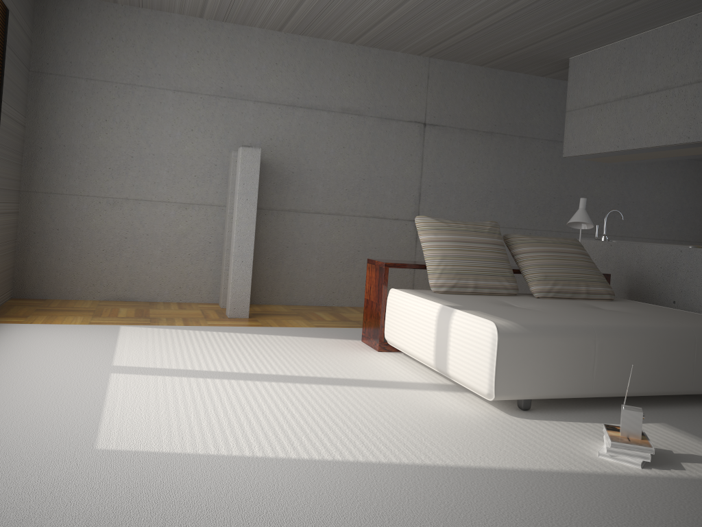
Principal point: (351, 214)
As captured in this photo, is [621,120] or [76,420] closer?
[76,420]

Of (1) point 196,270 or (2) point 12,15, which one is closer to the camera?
(2) point 12,15

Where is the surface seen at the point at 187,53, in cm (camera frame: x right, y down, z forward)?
(-179, -177, 665)

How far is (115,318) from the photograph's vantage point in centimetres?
545

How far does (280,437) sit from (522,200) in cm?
598

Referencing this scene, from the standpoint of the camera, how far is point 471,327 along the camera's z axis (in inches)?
141

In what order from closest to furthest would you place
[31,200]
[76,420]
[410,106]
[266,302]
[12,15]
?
[76,420], [12,15], [31,200], [266,302], [410,106]

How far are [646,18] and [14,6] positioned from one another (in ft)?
18.9

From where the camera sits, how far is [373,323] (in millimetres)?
4991

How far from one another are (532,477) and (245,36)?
5.65m

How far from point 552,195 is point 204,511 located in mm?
7060

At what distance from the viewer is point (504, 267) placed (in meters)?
4.90

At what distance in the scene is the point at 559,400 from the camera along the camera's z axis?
3.81m

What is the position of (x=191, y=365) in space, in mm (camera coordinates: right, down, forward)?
(-1054, 994, 4008)

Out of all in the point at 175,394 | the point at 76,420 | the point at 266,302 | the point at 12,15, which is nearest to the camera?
the point at 76,420

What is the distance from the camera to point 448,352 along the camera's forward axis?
3825 mm

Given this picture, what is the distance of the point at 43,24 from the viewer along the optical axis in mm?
6196

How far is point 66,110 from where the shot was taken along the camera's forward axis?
627cm

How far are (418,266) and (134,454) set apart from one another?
290 cm

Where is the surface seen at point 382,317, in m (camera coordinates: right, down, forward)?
(0.25, 0.82, 4.85)

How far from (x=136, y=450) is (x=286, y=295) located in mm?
4502

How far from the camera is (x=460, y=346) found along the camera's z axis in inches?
145

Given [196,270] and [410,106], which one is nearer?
[196,270]
